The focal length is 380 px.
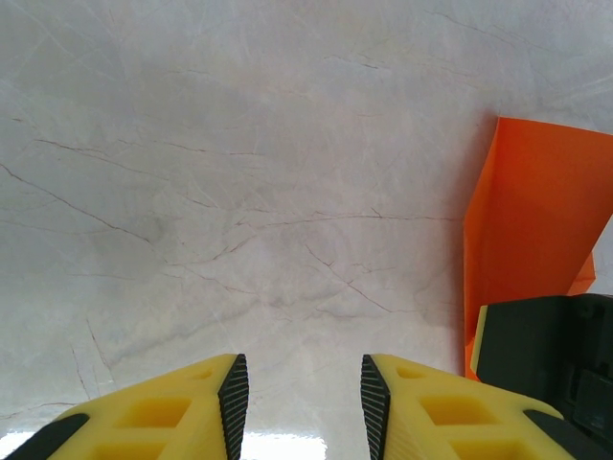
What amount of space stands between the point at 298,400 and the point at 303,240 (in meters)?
0.077

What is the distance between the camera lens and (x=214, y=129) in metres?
0.167

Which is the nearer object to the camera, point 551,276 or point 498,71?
point 551,276

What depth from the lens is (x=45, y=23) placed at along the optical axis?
0.468ft

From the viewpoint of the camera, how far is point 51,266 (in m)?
0.142

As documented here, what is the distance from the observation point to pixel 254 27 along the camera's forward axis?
0.574ft

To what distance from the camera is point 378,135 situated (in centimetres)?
20.1

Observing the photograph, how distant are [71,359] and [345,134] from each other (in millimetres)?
157

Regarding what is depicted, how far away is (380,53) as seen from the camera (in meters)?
0.203

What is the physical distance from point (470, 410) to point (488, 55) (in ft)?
0.779

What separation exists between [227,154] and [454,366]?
174 mm

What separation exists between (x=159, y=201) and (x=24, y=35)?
3.05 inches

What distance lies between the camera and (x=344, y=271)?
19.1 centimetres

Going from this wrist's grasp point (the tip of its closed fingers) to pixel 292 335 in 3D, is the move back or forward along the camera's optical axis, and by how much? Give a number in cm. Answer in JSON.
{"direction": "forward", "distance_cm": 8.7}

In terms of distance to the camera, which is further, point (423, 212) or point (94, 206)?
point (423, 212)

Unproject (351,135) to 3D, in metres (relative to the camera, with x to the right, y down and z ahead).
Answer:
(0.026, -0.049, 0.194)

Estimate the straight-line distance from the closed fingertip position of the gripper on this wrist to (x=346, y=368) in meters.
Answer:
0.106

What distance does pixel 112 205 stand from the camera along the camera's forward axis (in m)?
0.150

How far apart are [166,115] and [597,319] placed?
0.189 metres

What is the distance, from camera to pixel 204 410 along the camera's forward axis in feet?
0.206

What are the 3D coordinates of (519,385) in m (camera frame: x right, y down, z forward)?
(0.093, 0.065, 0.158)

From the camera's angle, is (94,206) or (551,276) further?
(551,276)

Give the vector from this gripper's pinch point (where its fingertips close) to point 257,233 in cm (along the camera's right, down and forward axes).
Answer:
(-2.1, -3.4, 8.1)

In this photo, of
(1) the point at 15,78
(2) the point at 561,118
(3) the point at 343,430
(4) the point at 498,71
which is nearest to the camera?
(1) the point at 15,78

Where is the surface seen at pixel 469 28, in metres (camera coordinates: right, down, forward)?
(0.104, -0.125, 0.229)

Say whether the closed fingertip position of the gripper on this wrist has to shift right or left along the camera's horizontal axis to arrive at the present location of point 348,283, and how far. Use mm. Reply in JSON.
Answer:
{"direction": "right", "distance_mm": 23}

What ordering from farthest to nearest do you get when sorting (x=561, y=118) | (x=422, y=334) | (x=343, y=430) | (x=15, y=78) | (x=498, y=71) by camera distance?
(x=561, y=118), (x=498, y=71), (x=422, y=334), (x=343, y=430), (x=15, y=78)
